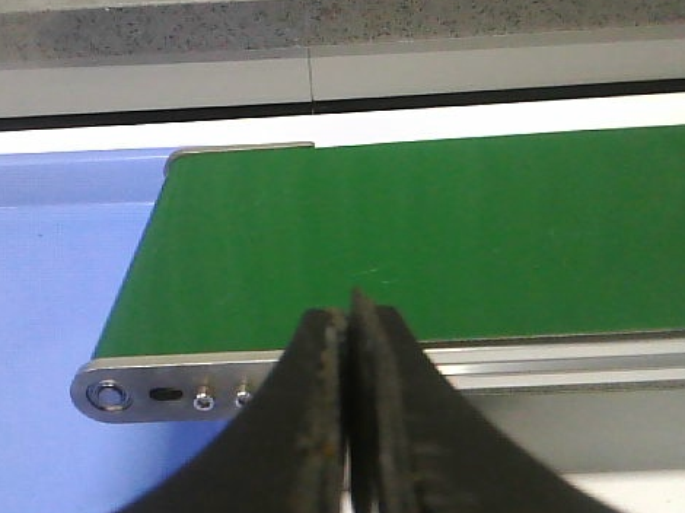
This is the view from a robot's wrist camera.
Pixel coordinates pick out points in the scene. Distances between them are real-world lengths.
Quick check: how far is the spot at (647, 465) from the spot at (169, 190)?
9.5 inches

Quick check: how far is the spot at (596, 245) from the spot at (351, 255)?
3.9 inches

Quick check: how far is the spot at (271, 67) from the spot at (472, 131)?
6.3 inches

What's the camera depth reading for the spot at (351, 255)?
11.8 inches

